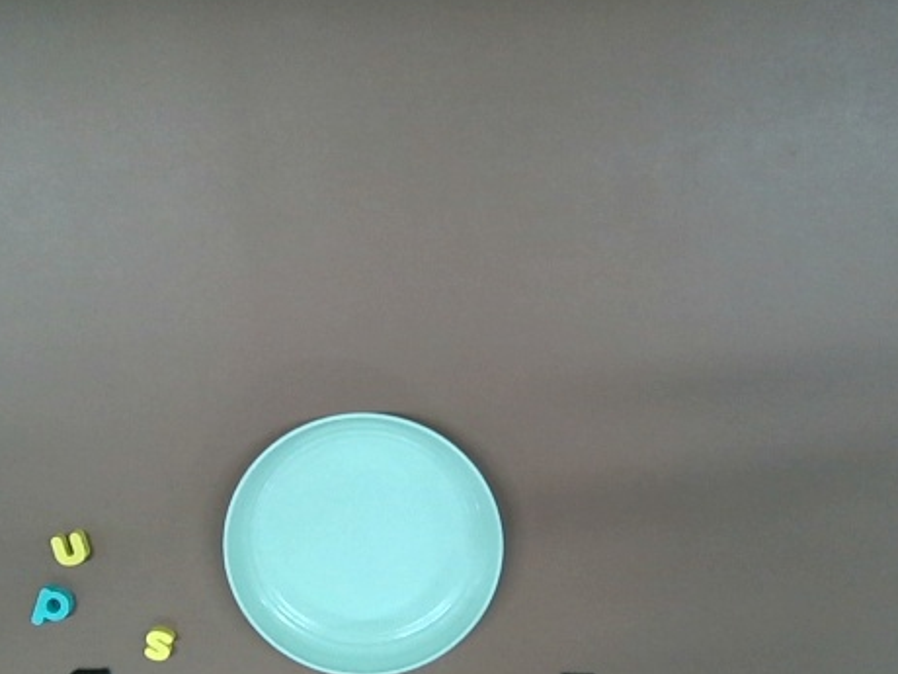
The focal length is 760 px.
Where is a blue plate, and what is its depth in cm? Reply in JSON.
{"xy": [364, 524], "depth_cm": 55.2}
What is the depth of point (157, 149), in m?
0.504
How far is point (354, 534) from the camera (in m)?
0.554
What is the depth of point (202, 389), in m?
0.537
